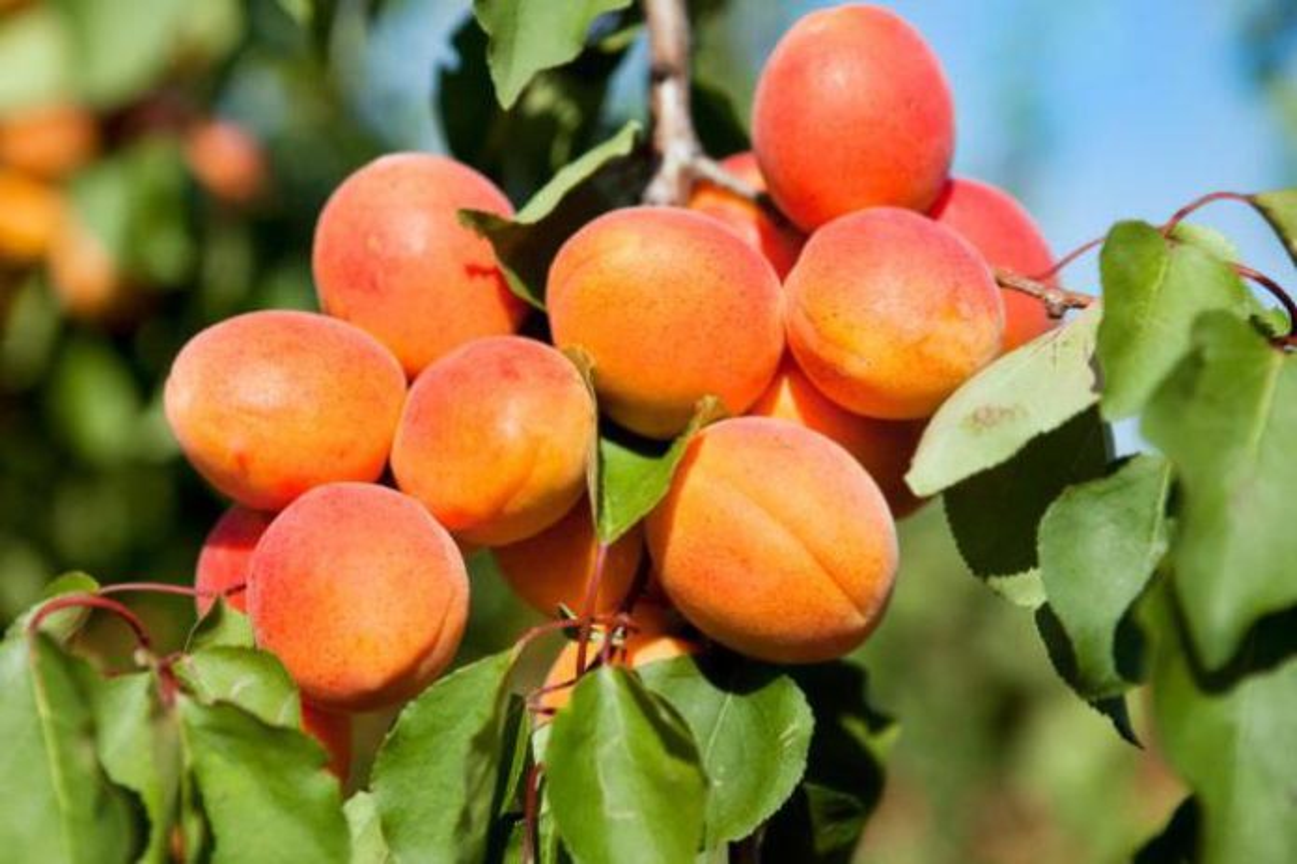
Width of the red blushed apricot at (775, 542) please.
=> 4.5 cm
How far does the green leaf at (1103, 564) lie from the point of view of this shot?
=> 43.3 cm
